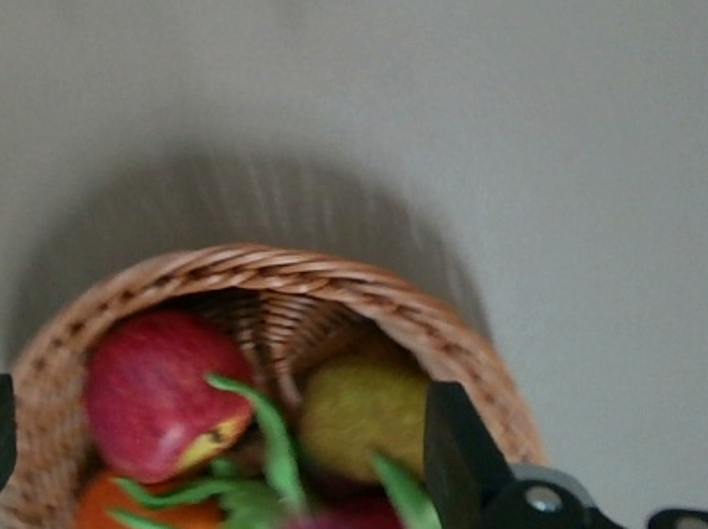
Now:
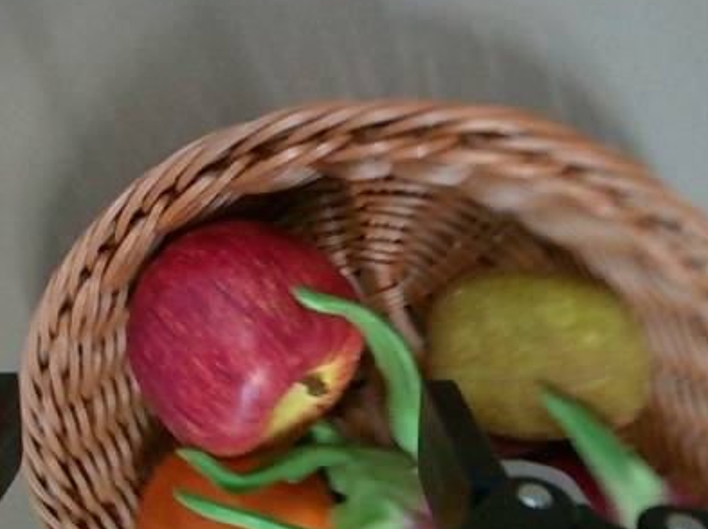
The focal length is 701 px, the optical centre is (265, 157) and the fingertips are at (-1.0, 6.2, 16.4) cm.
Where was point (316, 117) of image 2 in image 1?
[236, 256]
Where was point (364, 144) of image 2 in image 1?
[266, 277]
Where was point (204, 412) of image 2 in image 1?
[133, 454]
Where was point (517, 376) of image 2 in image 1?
[357, 440]
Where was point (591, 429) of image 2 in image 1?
[402, 481]
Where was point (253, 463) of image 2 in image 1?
[165, 488]
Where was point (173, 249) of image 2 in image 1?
[124, 330]
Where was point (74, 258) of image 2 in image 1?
[48, 330]
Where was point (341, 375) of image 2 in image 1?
[236, 428]
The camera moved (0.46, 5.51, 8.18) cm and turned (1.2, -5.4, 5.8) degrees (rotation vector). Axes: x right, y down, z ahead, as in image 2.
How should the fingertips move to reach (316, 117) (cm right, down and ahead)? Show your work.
In image 1: (236, 256)
Lens distortion: small
With the camera's turn undone = (236, 256) rotated by (-1.2, 5.4, -5.8) degrees = (313, 270)
Parallax in y = 270 - 117 = 153 px
Pixels from centre = 270 - 157 = 113 px
Depth = (focal length * move down - pixels from centre * move ahead) / parallax = (701 * 5.51 - 113 * 8.18) / 153 = (3862.51 - 924.34) / 153 = 2938.17 / 153 = 19.2 cm
Right of the camera = (x - centre x) * depth / focal length = (316 - 265) * 19.2 / 701 = 1.4 cm
Down from the camera = (y - centre y) * depth / focal length = (117 - 157) * 19.2 / 701 = -1.1 cm
Offset = (right, down, depth) - fingertips = (1.4, -1.1, 19.2) - (-1.0, 6.2, 16.4) = (2.4, -7.3, 2.8) cm
Is that point where the fingertips would close? no
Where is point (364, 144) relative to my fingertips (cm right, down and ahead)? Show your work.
In image 1: (266, 277)
Lens distortion: small
With the camera's turn undone = (266, 277) rotated by (-1.2, 5.4, -5.8) degrees = (345, 289)
Parallax in y = 289 - 144 = 145 px
Pixels from centre = 289 - 157 = 132 px
Depth = (focal length * move down - pixels from centre * move ahead) / parallax = (701 * 5.51 - 132 * 8.18) / 145 = (3862.51 - 1079.76) / 145 = 2782.75 / 145 = 19.2 cm
Right of the camera = (x - centre x) * depth / focal length = (364 - 265) * 19.2 / 701 = 2.7 cm
Down from the camera = (y - centre y) * depth / focal length = (144 - 157) * 19.2 / 701 = -0.4 cm
Offset = (right, down, depth) - fingertips = (2.7, -0.4, 19.2) - (-1.0, 6.2, 16.4) = (3.7, -6.6, 2.8) cm
Is that point where the fingertips would close? no
